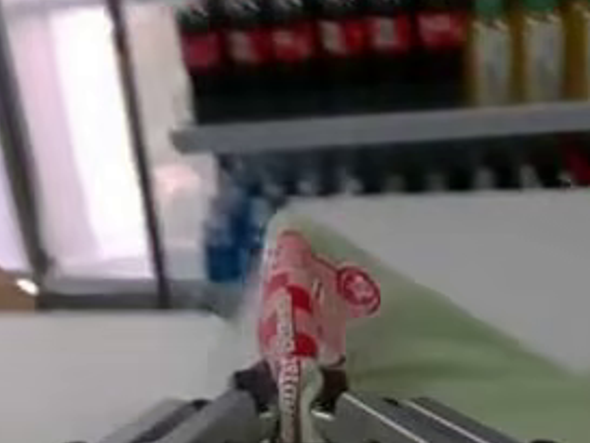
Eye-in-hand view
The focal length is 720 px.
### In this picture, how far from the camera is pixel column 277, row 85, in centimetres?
The depth is 108 cm.

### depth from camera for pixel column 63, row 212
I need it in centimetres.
196 cm from the camera.

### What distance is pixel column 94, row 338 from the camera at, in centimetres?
Roughly 40 cm from the viewpoint.

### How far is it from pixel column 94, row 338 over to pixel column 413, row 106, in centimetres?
Roughly 76 cm in a straight line.

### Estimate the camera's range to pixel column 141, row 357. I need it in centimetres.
38 cm, roughly.

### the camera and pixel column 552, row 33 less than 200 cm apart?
yes

